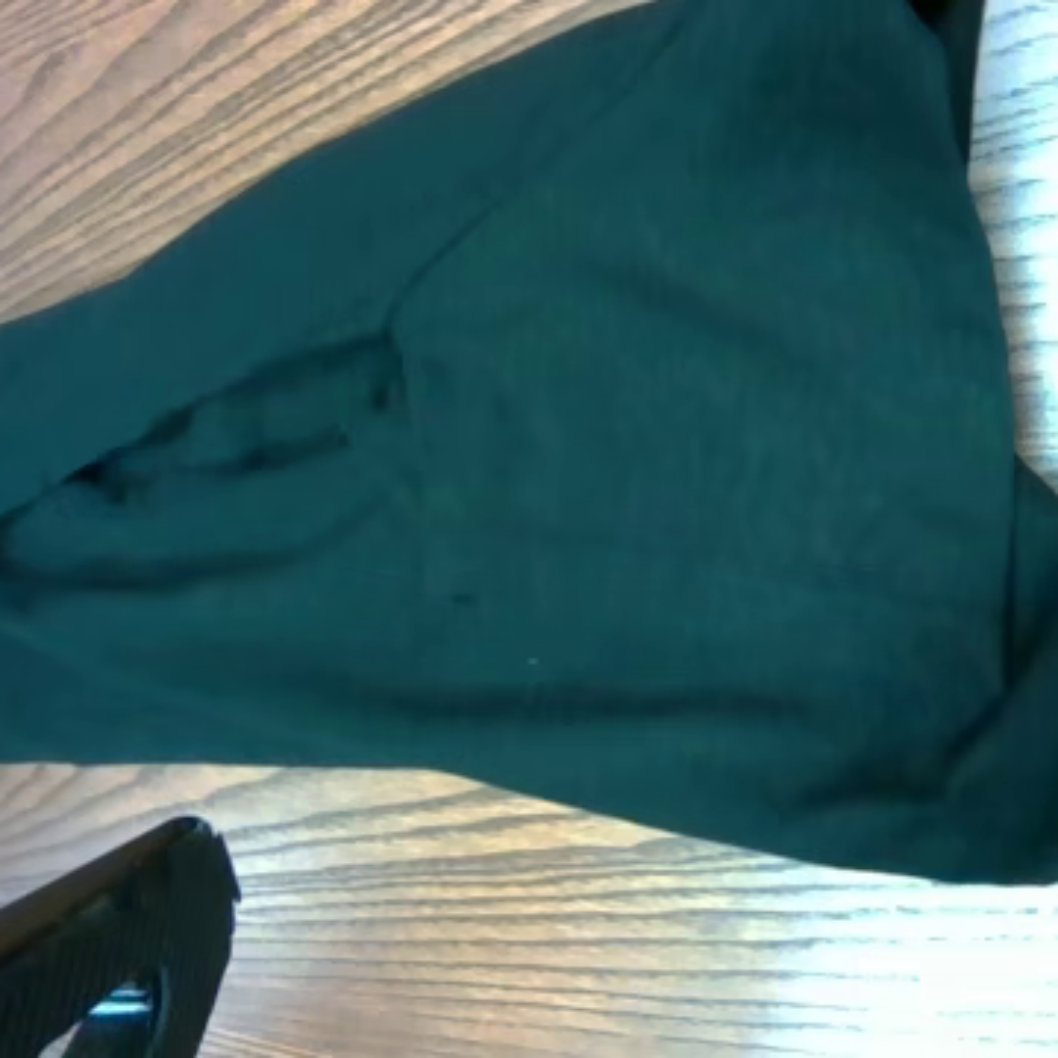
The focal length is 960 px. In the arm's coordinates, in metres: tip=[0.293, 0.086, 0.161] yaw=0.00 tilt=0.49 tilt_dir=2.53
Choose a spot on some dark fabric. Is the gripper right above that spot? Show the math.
Dark fabric: at (498, 483)
Spot straight below the gripper: (936, 573)
Error right in the image ≈ -0.131 m
Error up in the image ≈ 0.017 m
Image right, in the arm's axes = (cos(yaw), sin(yaw)) = (cos(0.00), sin(0.00)) = (1.000, 0.000)
Image up, in the arm's axes = (-sin(yaw), cos(yaw)) = (0.000, 1.000)
Move = error right · image right + error up · image up = -0.131 · (1.000, 0.000) + 0.017 · (0.000, 1.000) = (-0.131, 0.017) m
New position = tip + move = (0.293, 0.086) + (-0.131, 0.017) = (0.162, 0.103) m
Distance to move = √((-0.131)² + 0.017²) = 0.132 m
Lined up (within 0.02 m)? 0.132 ≥ 0.02, so no
